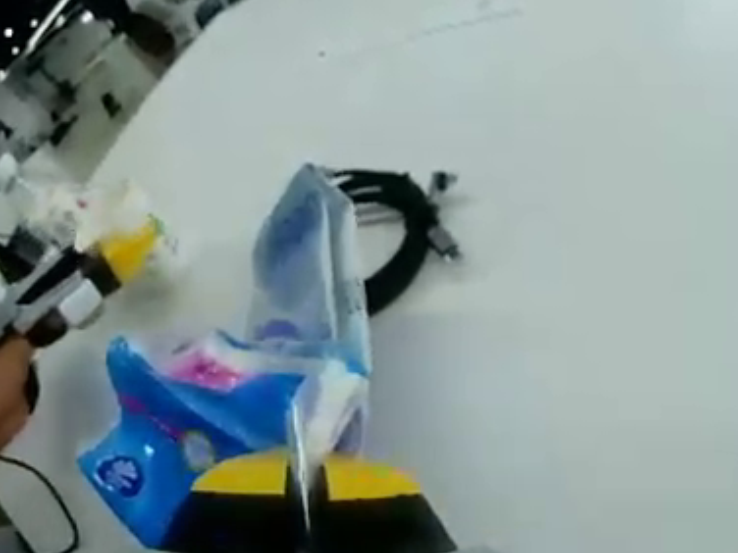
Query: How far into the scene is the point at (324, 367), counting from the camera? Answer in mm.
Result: 122
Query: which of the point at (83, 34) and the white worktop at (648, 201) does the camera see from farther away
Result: point at (83, 34)
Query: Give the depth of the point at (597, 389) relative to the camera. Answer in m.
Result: 0.156
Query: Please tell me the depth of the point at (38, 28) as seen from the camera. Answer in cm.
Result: 338.6
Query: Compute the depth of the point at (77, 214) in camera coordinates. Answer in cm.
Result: 31.8
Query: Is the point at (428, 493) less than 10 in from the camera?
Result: Yes.
